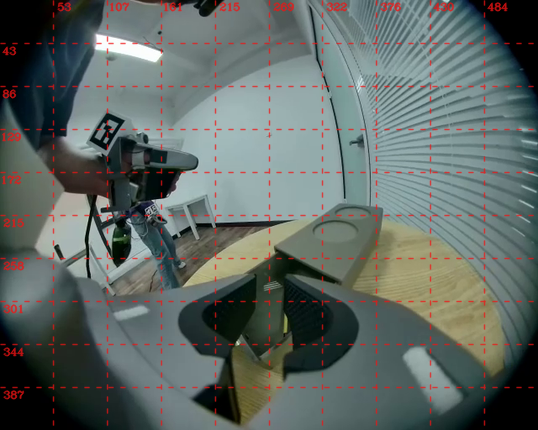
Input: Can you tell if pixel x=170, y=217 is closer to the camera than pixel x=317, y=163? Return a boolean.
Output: false
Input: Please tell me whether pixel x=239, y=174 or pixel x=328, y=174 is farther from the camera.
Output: pixel x=239, y=174
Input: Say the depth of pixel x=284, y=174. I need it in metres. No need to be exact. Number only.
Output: 1.7
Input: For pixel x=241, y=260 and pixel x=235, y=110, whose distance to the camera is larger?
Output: pixel x=235, y=110
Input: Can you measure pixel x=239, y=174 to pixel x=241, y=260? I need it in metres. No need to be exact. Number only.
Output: 1.8
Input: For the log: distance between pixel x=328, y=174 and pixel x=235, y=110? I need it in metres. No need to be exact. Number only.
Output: 1.7
